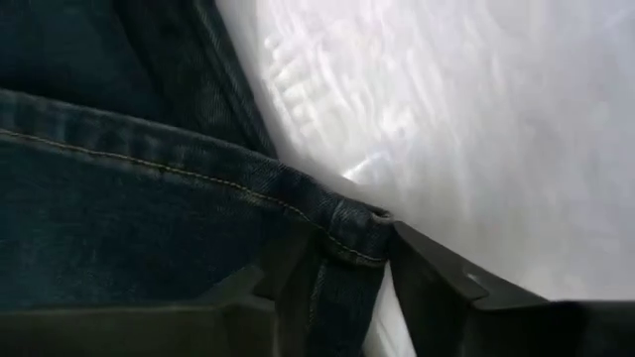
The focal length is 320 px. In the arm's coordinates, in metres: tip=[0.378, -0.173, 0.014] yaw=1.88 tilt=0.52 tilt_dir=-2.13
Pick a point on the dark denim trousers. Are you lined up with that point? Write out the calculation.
Dark denim trousers: at (149, 228)
Going straight down, the gripper lands at: (349, 237)
Gap right in the image ≈ -0.070 m
Gap up in the image ≈ 0.002 m
Image right, in the arm's axes = (cos(yaw), sin(yaw)) = (cos(1.88), sin(1.88)) = (-0.304, 0.953)
Image up, in the arm's axes = (-sin(yaw), cos(yaw)) = (-0.953, -0.304)
Move = gap right * image right + gap up * image up = -0.070 * (-0.304, 0.953) + 0.002 * (-0.953, -0.304) = (0.019, -0.067) m
Goal = tip + move = (0.378, -0.173) + (0.019, -0.067) = (0.397, -0.240) m
Distance to move = sqrt(0.019^2 + (-0.067)^2) = 0.070 m
Lined up (within 0.02 m)? 0.070 >= 0.02, so no
